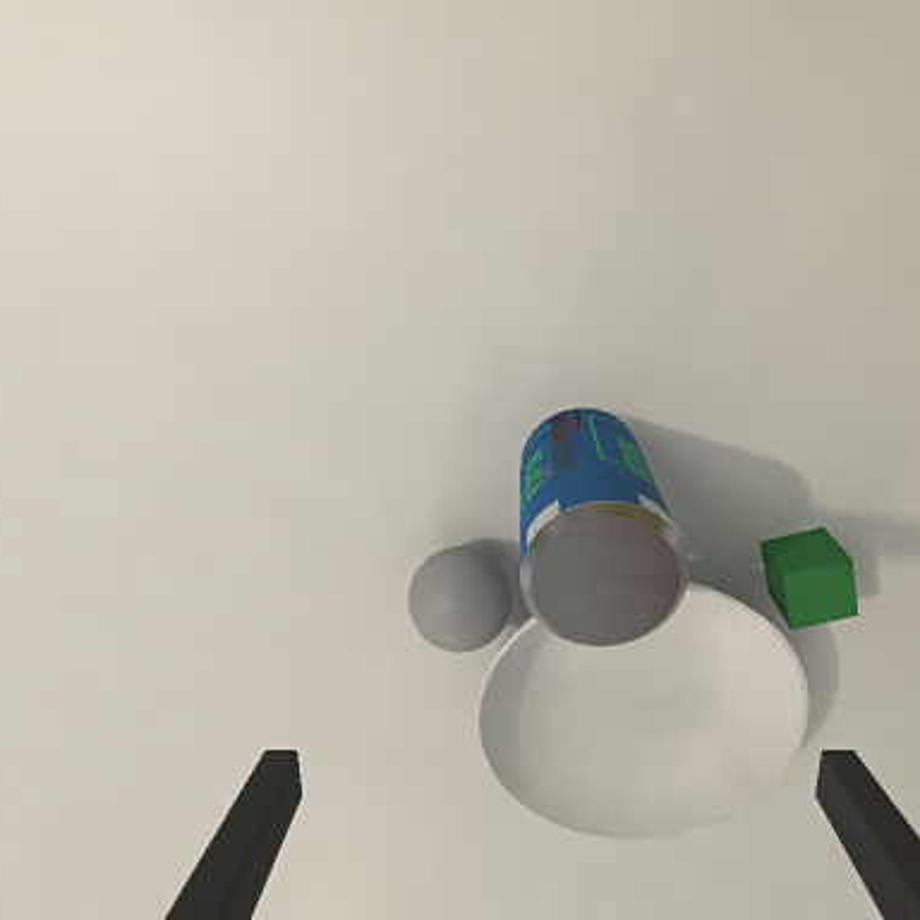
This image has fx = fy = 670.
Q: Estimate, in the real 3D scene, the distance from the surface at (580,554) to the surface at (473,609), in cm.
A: around 11 centimeters
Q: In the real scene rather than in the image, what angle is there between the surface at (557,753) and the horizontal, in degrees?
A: around 36°
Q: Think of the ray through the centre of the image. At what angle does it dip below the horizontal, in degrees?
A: around 67°
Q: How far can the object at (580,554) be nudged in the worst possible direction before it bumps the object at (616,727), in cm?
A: around 2 centimeters
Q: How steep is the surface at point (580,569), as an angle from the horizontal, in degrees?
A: around 0°
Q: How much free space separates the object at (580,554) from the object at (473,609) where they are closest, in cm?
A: around 3 centimeters
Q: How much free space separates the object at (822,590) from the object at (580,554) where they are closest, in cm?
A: around 8 centimeters
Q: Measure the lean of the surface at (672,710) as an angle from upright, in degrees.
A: around 87°
